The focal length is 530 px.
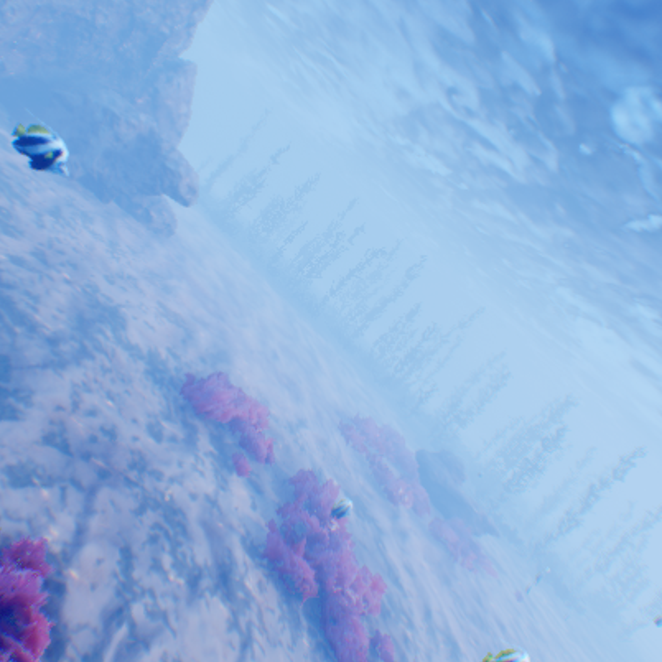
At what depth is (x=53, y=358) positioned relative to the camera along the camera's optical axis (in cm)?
897

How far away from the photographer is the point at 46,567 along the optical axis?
5885 mm

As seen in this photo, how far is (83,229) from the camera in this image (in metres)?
14.4

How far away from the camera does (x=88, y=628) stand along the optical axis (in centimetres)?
601

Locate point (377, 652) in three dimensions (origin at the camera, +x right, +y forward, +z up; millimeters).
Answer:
(768, 9863, -5331)

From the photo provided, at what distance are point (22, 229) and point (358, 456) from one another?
41.5ft

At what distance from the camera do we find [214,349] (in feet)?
51.1

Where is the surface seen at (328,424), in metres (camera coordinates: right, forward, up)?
(-0.13, 19.16, -3.11)

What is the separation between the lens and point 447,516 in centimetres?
2137

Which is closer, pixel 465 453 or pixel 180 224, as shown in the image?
pixel 180 224

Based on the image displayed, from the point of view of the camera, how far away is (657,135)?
13.6 meters

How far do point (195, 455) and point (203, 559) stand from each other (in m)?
2.33

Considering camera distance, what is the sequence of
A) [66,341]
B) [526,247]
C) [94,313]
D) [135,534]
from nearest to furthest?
[135,534], [66,341], [94,313], [526,247]

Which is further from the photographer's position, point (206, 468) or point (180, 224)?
point (180, 224)

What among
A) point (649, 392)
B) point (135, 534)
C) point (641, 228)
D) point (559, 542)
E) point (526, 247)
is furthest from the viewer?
point (559, 542)

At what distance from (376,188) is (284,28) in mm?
28323

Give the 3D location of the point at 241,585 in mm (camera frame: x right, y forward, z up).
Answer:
(-1371, 8560, -3736)

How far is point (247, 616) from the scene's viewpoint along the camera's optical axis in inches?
321

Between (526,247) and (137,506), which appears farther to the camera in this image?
(526,247)

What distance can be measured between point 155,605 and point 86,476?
1940 millimetres

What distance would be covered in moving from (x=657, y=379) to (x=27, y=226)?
117 feet

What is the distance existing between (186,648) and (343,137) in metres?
48.2

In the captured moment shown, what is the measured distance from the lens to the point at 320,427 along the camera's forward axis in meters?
18.1
